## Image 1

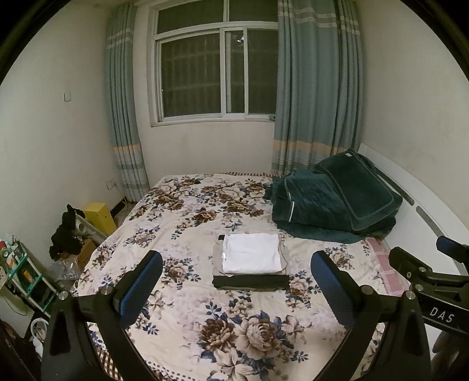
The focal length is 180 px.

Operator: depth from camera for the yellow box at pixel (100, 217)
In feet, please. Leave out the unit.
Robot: 4.9
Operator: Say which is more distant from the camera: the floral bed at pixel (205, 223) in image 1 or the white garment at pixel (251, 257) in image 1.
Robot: floral bed
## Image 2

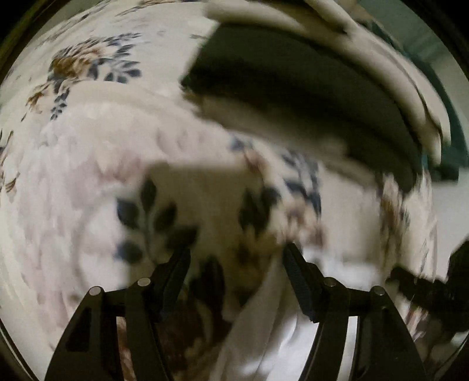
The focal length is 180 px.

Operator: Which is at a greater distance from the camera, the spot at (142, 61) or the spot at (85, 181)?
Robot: spot at (142, 61)
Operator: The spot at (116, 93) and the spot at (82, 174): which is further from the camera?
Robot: spot at (116, 93)
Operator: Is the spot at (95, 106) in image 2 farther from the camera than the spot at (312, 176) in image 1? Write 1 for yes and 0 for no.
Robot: 0
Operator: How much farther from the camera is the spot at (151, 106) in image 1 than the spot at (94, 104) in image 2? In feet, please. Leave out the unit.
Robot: 5.0
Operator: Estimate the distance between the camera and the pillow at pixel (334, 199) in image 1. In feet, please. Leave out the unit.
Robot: 2.9
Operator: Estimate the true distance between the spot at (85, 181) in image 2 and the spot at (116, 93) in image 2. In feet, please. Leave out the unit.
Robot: 0.3
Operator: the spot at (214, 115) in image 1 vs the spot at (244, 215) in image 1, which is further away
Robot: spot at (214, 115) in image 1
